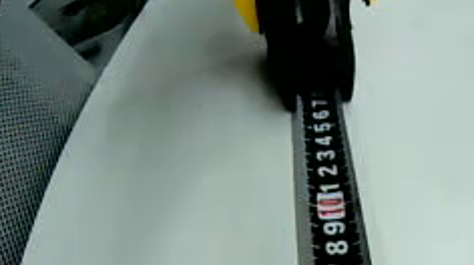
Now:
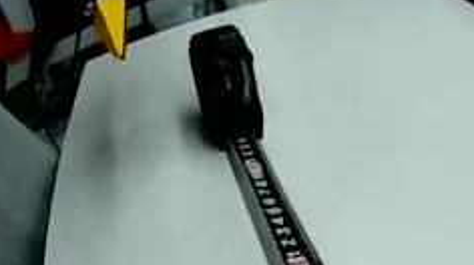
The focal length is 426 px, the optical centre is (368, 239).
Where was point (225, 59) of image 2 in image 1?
out of view
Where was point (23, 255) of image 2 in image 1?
[19, 207]
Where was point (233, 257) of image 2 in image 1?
out of view
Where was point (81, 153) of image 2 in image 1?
[120, 79]
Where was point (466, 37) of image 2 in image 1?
out of view
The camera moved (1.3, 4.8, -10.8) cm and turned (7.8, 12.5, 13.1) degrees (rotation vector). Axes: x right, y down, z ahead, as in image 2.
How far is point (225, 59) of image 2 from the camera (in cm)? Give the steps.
Same point in image 1: out of view, so can't triangulate
Depth ≈ 29.1 cm
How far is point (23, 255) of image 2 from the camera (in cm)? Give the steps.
Same point in image 1: (19, 207)
Lens distortion: too large to triangulate
Depth ≈ 26.3 cm
